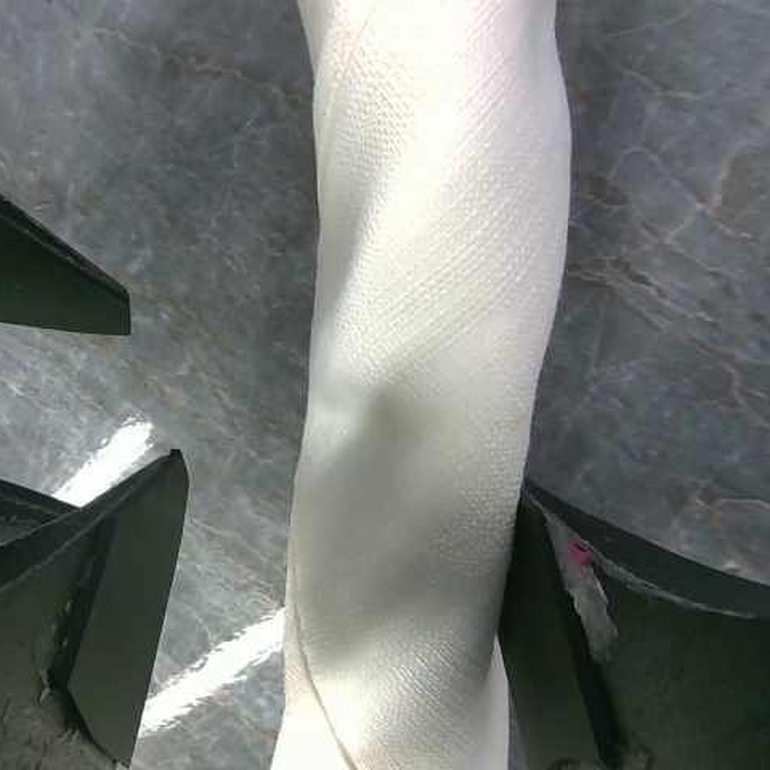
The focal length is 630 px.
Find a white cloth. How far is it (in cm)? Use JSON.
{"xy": [441, 113], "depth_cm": 9.8}
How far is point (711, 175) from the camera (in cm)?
12.5
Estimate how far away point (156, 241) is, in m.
0.17
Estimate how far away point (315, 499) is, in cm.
12.1
